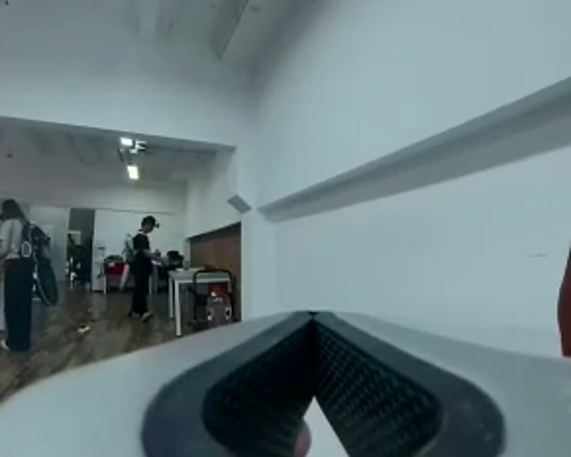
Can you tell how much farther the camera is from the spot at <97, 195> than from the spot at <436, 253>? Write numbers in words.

Three hundred thirteen centimetres.

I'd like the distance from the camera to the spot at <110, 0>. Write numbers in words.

One hundred ninety-three centimetres.

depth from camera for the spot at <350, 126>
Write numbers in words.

One hundred forty-three centimetres.

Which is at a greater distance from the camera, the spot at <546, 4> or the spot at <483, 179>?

The spot at <483, 179>.

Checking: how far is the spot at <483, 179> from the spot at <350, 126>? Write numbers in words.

Seventy-two centimetres.

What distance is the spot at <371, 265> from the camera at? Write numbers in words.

One hundred fifty-four centimetres.

